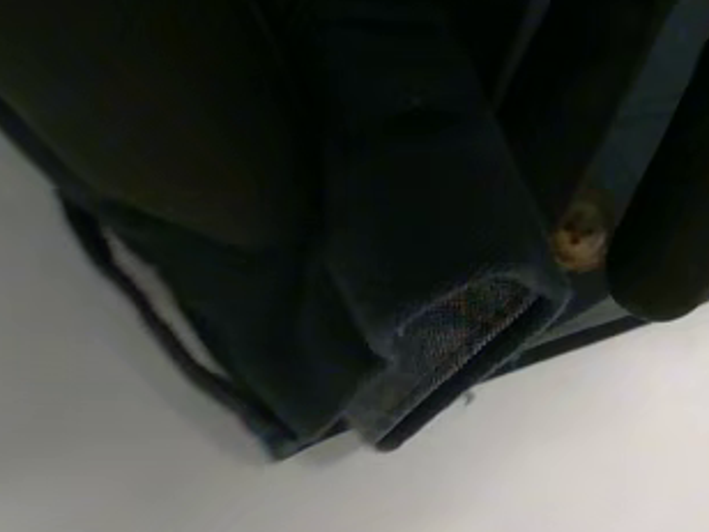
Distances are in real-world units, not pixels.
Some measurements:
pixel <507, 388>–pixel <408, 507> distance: 35 millimetres
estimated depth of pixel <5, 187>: 157 millimetres
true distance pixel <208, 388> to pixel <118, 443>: 18 millimetres
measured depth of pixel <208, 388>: 165 millimetres
